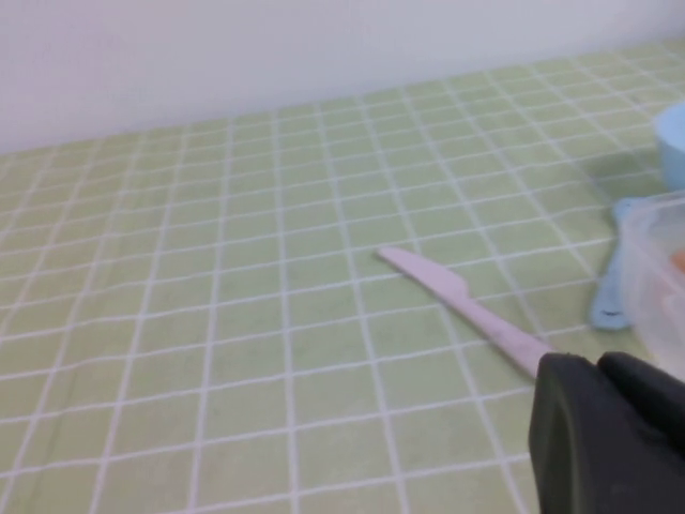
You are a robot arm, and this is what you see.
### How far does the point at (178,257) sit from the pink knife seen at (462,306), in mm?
~225 mm

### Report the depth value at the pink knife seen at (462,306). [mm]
~389 mm

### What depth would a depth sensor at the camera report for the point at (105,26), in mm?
~665 mm

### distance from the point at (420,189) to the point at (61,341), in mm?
~289 mm

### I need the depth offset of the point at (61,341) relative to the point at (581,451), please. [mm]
~343 mm

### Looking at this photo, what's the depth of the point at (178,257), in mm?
~494 mm

